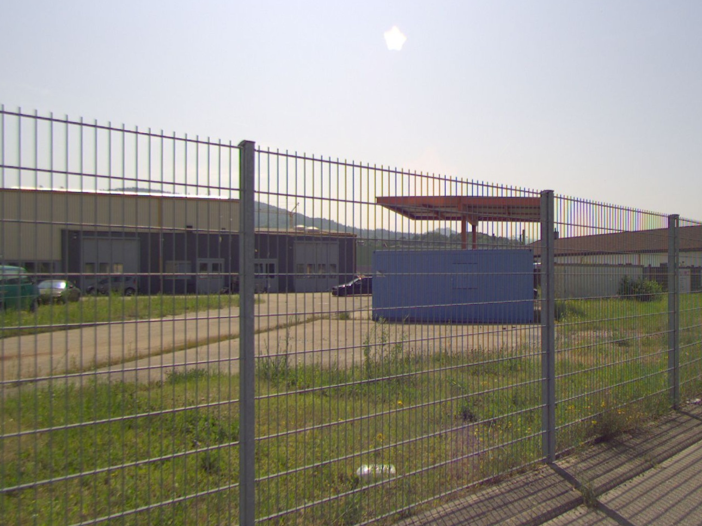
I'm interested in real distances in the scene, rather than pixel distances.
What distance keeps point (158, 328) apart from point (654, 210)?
15969 millimetres

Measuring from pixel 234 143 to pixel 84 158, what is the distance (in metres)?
0.65

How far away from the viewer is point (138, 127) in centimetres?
249

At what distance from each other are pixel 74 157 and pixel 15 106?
0.25 meters

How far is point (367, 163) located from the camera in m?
3.15

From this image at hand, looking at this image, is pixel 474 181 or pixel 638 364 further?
pixel 638 364

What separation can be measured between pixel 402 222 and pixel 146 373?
8068mm

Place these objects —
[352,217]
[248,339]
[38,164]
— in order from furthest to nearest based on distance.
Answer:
[248,339] > [352,217] > [38,164]

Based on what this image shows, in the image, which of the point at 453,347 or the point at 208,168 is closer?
the point at 208,168

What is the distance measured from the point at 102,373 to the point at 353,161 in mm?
8470

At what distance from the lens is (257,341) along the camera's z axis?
46.8 ft

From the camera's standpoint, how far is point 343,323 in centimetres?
1920

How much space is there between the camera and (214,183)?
2.65 m

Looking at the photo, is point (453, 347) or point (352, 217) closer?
point (352, 217)

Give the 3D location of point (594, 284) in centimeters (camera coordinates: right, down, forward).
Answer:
(1409, 122, 2997)

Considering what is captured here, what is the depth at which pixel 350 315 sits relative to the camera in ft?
70.3

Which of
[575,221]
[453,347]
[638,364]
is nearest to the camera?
[575,221]

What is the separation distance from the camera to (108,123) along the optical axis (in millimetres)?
2391

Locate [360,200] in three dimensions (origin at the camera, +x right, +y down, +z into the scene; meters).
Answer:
(0.06, -0.34, 3.06)

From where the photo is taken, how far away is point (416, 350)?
1172cm

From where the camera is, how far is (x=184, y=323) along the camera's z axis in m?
19.3

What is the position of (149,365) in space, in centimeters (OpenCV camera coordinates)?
(-383, 191, 1081)

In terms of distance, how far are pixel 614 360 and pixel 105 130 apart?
7833 millimetres
